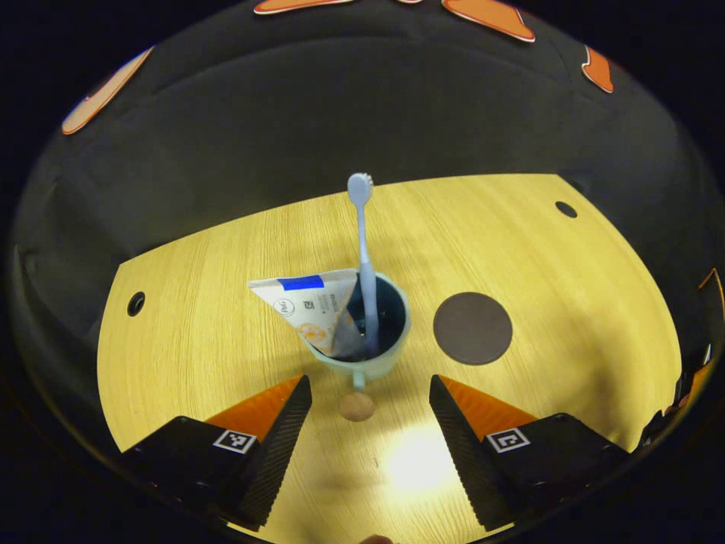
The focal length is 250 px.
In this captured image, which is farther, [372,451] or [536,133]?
[536,133]

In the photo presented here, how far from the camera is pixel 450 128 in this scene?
0.318 meters

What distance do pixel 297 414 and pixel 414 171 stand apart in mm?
436

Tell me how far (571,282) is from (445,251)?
0.240 meters

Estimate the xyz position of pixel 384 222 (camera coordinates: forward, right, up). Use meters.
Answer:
(0.403, 0.036, 0.096)

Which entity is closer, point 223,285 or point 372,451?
point 372,451

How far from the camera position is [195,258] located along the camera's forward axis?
1.267 ft

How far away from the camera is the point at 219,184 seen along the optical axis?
31.5cm

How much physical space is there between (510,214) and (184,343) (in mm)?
637

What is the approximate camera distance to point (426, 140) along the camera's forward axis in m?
0.336

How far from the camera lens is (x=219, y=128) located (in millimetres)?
229

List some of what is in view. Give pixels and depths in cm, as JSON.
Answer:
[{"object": "table", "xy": [561, 302], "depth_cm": 27.7}, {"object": "coaster", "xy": [473, 328], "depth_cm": 27.1}]

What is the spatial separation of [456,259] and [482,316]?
110 mm

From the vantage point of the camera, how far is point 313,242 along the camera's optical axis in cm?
38.7

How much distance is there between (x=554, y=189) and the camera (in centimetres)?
45.1

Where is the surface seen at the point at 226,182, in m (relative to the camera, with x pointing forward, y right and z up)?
(0.316, -0.217, 0.162)

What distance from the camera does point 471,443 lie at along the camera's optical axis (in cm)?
6.5
